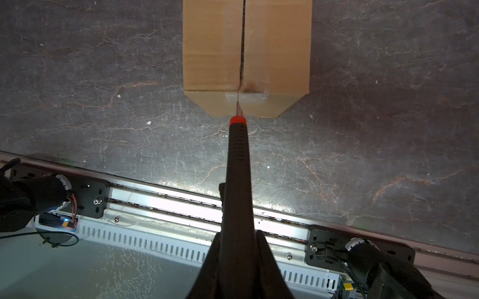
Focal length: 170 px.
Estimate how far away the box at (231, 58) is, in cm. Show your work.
Physical size: about 12.8 cm
Opposite edges: (183, 58), (309, 58)
Size in pixels = 309 - 183 = 126 px
Depth = focal length * physical size / size in pixels = 170 * 12.8 / 126 = 17.3 cm
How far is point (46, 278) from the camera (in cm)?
35.1
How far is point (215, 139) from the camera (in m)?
0.338
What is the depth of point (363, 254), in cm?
22.9
